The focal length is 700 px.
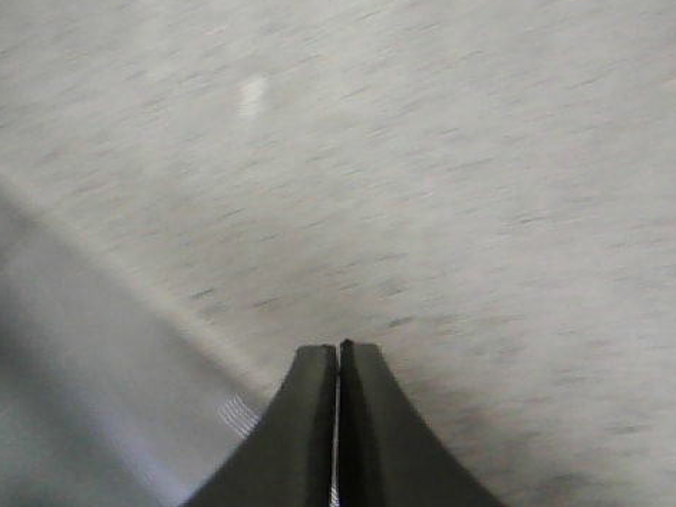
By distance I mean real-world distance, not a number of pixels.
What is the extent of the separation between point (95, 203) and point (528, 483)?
171 mm

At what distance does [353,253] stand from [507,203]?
2.39 inches

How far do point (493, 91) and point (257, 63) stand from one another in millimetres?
98

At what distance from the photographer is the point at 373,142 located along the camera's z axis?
10.72 inches

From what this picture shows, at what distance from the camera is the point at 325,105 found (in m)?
0.28

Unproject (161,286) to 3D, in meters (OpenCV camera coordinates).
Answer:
(-0.059, 0.011, 0.235)

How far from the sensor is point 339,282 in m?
0.24

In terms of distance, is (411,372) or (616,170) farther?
(616,170)

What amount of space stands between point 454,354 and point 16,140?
181mm

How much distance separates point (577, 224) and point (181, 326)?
0.14 m

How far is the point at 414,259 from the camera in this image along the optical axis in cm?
24.4

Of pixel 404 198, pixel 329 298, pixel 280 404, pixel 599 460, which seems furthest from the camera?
pixel 404 198

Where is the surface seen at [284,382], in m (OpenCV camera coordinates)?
(-0.007, 0.018, 0.100)

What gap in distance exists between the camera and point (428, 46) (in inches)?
11.90

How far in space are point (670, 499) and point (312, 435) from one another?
158 mm

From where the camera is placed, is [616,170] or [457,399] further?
[616,170]

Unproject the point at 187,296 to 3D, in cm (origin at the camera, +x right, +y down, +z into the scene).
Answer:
(-5.0, 1.4, 23.4)

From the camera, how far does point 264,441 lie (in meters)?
0.08

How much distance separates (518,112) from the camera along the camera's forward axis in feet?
0.93

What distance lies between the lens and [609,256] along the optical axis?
246 millimetres

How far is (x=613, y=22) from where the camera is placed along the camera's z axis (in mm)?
312

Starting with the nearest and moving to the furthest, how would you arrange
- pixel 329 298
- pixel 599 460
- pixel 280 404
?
pixel 280 404 < pixel 599 460 < pixel 329 298

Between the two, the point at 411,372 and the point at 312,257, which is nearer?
the point at 411,372
